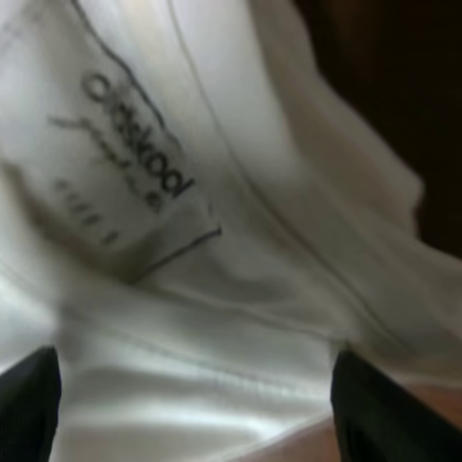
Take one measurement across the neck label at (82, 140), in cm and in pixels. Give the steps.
Real span ~ 6.9 cm
Edges: (4, 27), (166, 262)
Span in pixels = sqrt((166 - 4)**2 + (262 - 27)**2) = 285 px
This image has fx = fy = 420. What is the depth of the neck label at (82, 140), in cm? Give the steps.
Depth = focal length * real span / span in pixels = 420 * 6.9 / 285 = 10.2 cm
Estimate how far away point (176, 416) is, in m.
0.118
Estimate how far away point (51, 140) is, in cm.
10.3
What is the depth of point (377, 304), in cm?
10.8
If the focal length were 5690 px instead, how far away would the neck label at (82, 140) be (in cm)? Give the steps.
Depth = focal length * real span / span in pixels = 5690 * 6.9 / 285 = 137.8 cm
